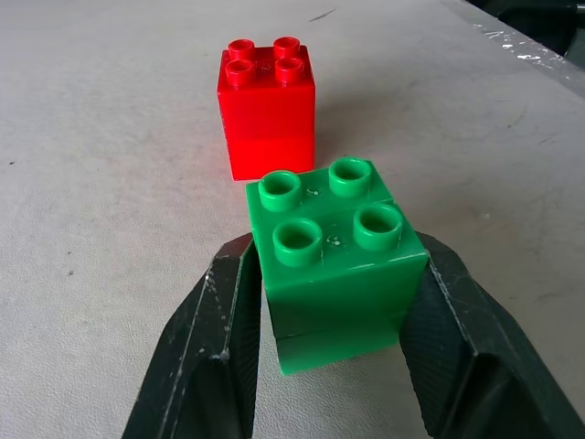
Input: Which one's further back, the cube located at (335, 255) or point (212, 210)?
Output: point (212, 210)
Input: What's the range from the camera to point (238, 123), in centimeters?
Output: 12.7
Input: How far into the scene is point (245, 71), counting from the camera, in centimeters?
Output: 11.7
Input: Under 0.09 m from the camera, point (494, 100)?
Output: no
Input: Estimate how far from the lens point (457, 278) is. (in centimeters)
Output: 7.0
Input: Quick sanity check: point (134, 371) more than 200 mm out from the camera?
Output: no
